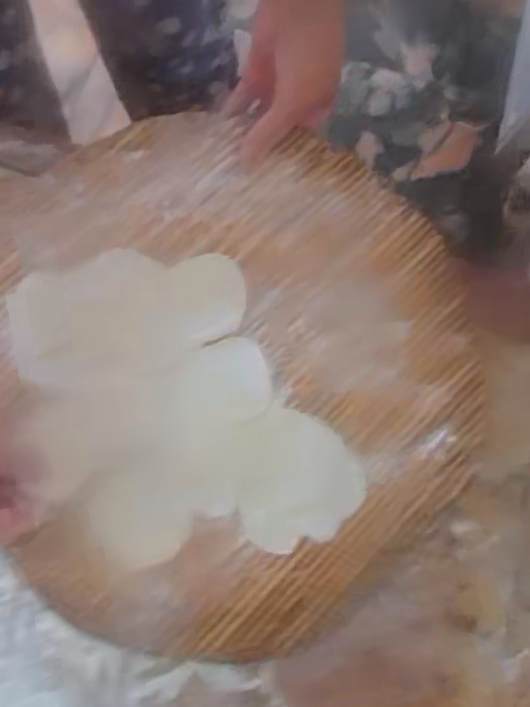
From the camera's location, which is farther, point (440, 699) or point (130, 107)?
point (130, 107)

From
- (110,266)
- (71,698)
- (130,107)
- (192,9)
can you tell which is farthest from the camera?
(130,107)

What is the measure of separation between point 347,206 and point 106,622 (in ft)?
1.033

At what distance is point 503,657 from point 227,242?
1.056 feet

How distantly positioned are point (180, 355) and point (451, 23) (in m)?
1.079

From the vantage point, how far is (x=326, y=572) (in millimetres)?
438

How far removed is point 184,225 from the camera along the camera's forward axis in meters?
0.475

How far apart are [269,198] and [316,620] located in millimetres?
278

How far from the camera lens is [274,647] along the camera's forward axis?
1.422ft

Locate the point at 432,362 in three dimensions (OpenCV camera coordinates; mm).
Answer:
(110, 2, 463)

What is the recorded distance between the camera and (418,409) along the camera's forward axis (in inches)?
18.01

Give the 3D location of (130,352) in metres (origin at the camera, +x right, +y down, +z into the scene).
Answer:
(-0.093, -0.004, 0.458)

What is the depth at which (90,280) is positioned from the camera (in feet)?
1.530

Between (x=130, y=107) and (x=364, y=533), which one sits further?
(x=130, y=107)

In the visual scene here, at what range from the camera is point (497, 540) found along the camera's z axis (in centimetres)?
46.5

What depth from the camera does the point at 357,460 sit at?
0.449 metres

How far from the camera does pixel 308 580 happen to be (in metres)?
0.437

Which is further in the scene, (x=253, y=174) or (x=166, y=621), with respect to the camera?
(x=253, y=174)

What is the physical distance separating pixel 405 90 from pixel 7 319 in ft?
3.383

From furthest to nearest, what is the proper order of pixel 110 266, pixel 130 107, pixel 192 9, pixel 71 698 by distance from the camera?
pixel 130 107 → pixel 192 9 → pixel 110 266 → pixel 71 698

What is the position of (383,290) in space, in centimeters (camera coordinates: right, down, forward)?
(8.0, -4.7, 47.3)

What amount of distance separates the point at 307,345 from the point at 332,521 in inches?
4.48

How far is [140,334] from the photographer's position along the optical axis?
18.14 inches
